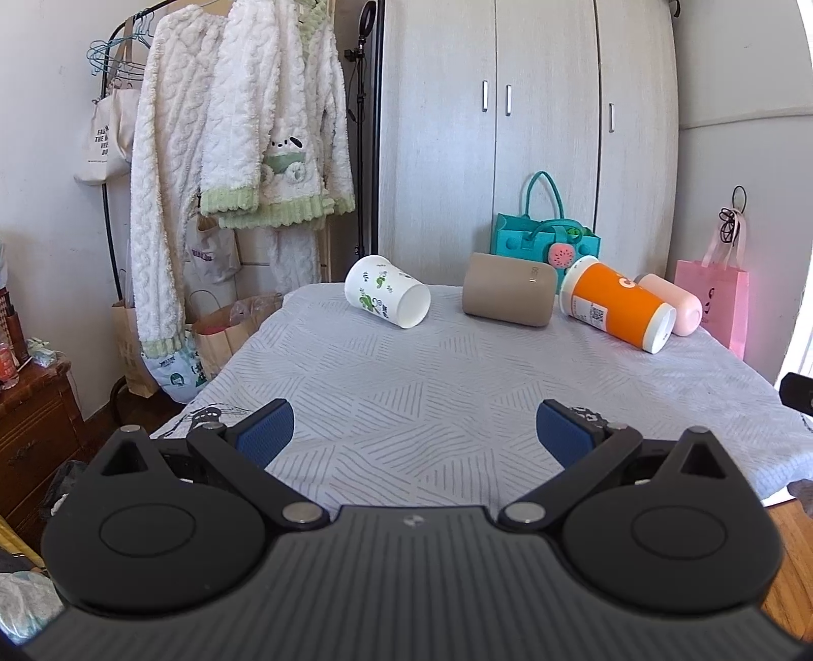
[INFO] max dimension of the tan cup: 106 mm
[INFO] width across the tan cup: 75 mm
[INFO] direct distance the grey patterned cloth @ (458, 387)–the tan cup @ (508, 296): 152 mm
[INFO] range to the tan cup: 416 mm
